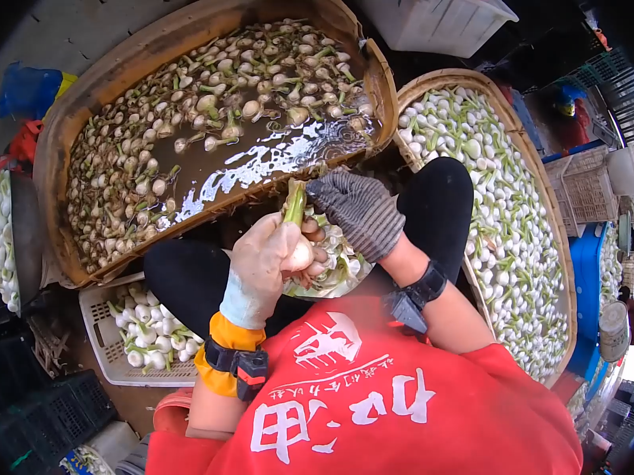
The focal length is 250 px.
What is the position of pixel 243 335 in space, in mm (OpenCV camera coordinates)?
(-81, 108, 246)

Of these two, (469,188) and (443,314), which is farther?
(469,188)

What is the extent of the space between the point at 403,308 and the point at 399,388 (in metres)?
0.087

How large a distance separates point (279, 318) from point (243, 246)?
304 mm

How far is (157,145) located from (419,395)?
820mm

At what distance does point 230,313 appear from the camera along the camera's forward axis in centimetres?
24.2

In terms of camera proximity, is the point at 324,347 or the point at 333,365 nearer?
the point at 333,365

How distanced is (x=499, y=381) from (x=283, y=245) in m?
0.270

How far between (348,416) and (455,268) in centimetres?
34.7

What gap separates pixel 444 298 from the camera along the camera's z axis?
26.3 cm

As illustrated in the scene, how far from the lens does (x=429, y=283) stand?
0.815ft

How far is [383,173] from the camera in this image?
0.873 m

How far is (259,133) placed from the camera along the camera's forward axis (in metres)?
0.607

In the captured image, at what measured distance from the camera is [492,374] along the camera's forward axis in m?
0.174

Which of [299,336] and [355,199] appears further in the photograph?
[299,336]

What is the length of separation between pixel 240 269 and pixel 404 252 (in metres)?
0.176

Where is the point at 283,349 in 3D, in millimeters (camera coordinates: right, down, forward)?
(-42, 139, 278)

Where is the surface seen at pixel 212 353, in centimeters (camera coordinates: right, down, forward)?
(-12.2, 13.4, 24.3)

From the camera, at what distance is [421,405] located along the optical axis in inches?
6.27

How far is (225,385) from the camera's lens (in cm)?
24.1

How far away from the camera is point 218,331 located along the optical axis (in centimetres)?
24.2
